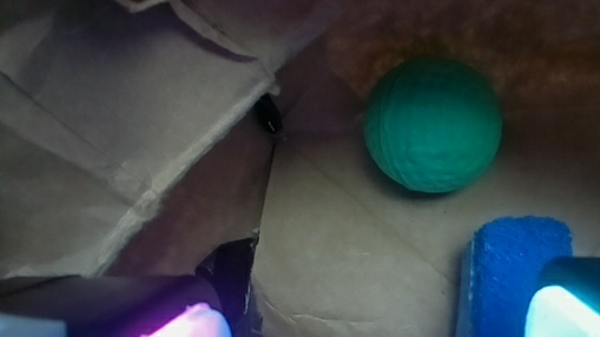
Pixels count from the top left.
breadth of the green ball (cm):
3.9
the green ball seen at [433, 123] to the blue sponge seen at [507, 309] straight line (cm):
4.8
